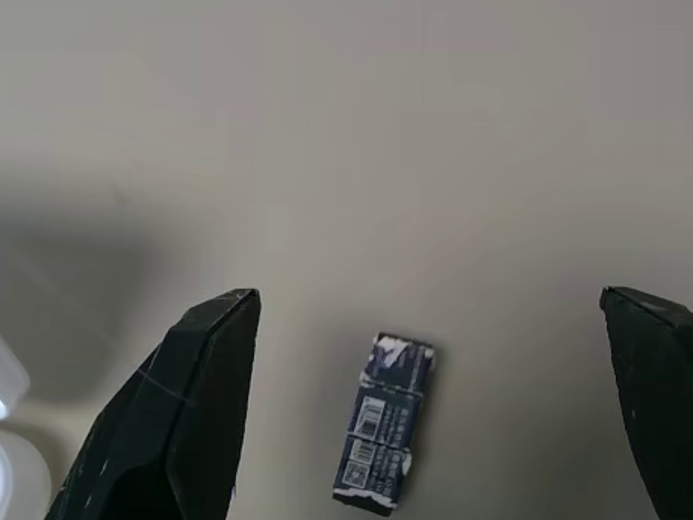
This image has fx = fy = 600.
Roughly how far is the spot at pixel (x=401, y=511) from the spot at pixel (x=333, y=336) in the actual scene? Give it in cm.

5.0

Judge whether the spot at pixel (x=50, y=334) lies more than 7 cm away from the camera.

Yes.

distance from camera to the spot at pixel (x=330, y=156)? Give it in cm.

19.1

